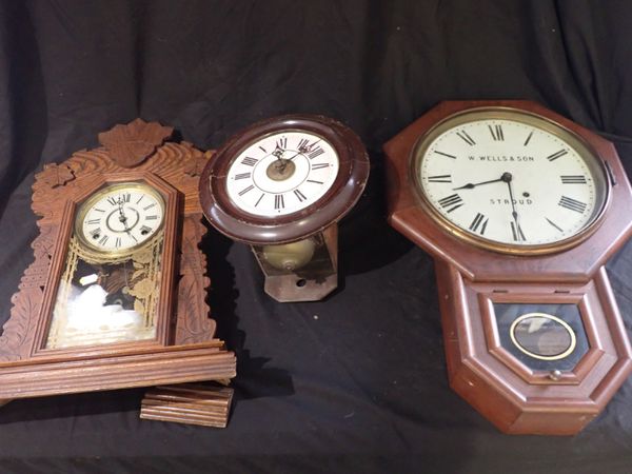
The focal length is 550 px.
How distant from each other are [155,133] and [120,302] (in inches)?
16.7

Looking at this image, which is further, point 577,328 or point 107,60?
point 107,60

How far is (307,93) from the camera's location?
4.13 feet

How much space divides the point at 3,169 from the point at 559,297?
49.3 inches

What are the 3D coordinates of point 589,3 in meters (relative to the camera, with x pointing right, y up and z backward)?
(0.58, 0.50, -1.16)

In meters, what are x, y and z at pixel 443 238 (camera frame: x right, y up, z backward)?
(0.23, 0.00, -0.98)

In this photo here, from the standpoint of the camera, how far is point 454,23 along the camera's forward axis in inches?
46.9

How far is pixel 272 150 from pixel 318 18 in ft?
1.17

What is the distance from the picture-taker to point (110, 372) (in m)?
0.92

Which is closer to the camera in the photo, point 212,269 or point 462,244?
point 462,244

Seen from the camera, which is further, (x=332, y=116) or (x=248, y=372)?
(x=332, y=116)

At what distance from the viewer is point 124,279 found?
1051 mm

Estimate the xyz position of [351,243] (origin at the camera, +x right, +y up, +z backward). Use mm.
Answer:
(76, -15, -1179)

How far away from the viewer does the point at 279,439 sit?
3.09 feet

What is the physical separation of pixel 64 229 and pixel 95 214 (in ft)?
0.22

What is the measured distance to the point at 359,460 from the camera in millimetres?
930

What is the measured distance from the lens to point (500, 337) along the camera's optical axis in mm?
872

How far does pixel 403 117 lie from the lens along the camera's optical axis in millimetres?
1256

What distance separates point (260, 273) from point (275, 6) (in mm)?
582

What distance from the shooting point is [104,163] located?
4.00ft

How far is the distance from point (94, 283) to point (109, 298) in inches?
2.0
